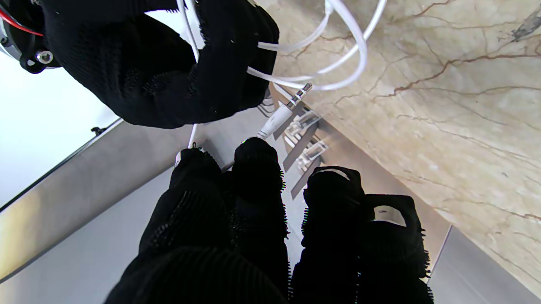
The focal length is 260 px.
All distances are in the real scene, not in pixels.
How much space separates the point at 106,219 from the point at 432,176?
80.4 centimetres

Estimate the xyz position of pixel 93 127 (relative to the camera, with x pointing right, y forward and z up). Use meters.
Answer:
(-0.702, 0.994, 0.096)

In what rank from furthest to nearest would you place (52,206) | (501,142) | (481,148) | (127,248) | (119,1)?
1. (52,206)
2. (127,248)
3. (481,148)
4. (501,142)
5. (119,1)

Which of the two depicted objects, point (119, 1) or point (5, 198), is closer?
point (119, 1)

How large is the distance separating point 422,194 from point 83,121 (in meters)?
1.159

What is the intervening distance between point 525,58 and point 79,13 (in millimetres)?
257

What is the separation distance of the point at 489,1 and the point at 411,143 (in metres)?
0.214

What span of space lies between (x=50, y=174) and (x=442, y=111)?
1.240 m

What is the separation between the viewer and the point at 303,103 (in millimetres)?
731

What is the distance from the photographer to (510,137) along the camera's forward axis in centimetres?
21.7

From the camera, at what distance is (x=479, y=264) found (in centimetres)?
38.0

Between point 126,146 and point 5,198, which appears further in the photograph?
point 5,198

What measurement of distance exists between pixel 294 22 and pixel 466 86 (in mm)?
291

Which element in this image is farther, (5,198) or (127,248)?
(5,198)

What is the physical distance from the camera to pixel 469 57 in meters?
0.206

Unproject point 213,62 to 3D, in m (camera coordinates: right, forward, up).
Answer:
(-0.023, 0.106, 0.037)

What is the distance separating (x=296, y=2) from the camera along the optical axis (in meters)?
0.384

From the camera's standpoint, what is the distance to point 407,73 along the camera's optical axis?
10.96 inches

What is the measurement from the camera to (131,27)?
0.126m

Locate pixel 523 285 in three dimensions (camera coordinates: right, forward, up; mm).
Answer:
(333, 329, -175)

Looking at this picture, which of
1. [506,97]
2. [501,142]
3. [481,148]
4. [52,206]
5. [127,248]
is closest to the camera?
[506,97]

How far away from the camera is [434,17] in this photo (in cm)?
21.0

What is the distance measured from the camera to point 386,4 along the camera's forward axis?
243 mm
